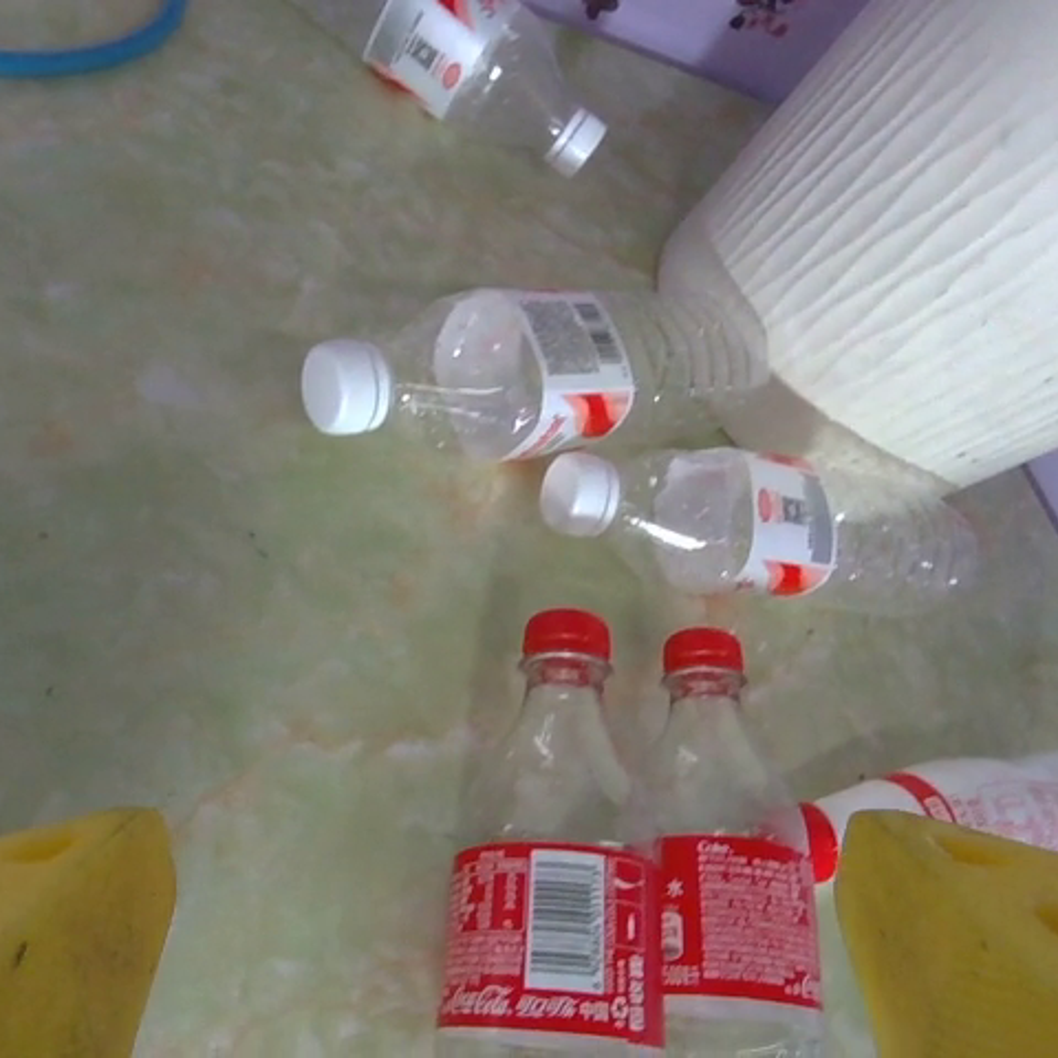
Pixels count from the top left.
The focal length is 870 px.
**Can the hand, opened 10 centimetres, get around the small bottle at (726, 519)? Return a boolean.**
True

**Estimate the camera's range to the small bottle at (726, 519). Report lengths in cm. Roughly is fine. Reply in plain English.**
The camera sees the small bottle at (726, 519) at a depth of 34 centimetres.

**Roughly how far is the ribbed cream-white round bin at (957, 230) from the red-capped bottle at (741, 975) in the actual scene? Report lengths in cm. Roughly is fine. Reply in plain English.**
The real-world distance between the ribbed cream-white round bin at (957, 230) and the red-capped bottle at (741, 975) is approximately 30 centimetres.

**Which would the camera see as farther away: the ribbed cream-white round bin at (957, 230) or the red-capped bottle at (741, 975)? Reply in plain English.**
Between the ribbed cream-white round bin at (957, 230) and the red-capped bottle at (741, 975), the more distant from the lens is the ribbed cream-white round bin.

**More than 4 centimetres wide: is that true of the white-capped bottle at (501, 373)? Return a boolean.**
True

